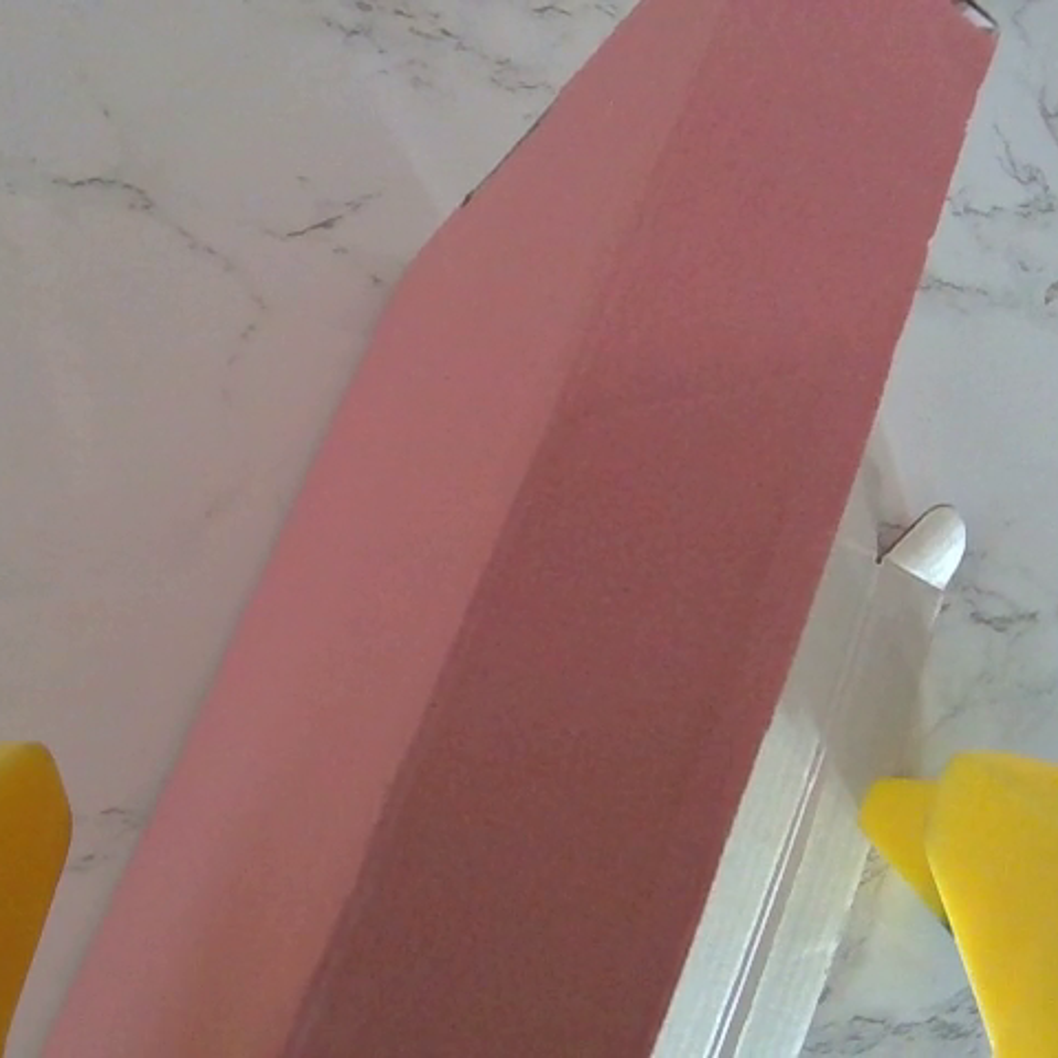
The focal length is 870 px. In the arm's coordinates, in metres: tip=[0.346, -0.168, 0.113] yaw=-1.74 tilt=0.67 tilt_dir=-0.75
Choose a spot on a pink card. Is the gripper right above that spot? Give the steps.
Pink card: at (435, 836)
Spot straight below the gripper: (497, 794)
Error right in the picture: about -0.017 m
Error up in the picture: about 0.005 m (measured in the arm's xy plane; from this camera angle, the point appears below the landing spot)
Picture right, in the arm's axes = (cos(yaw), sin(yaw)) = (cos(-1.74), sin(-1.74)) = (-0.168, -0.986)
Picture up, in the arm's axes = (-sin(yaw), cos(yaw)) = (0.986, -0.168)
Move = error right * picture right + error up * picture up = -0.017 * (-0.168, -0.986) + 0.005 * (0.986, -0.168) = (0.008, 0.016) m
Target = tip + move = (0.346, -0.168) + (0.008, 0.016) = (0.354, -0.152) m
Distance to move = sqrt(0.008^2 + 0.016^2) = 0.018 m
Lined up (within 0.02 m)? 0.018 < 0.02, so yes
